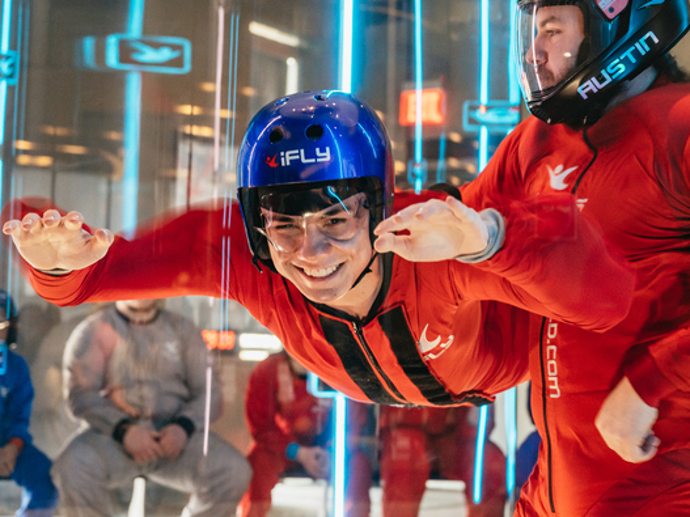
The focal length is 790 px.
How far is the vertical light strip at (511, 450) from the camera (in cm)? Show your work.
Opposite edges: (510, 388), (510, 499)
Physical size: about 36.9 cm
Size in pixels = 499 - 388 = 111 px
Depth = focal length * physical size / size in pixels = 790 * 36.9 / 111 = 262.6 cm
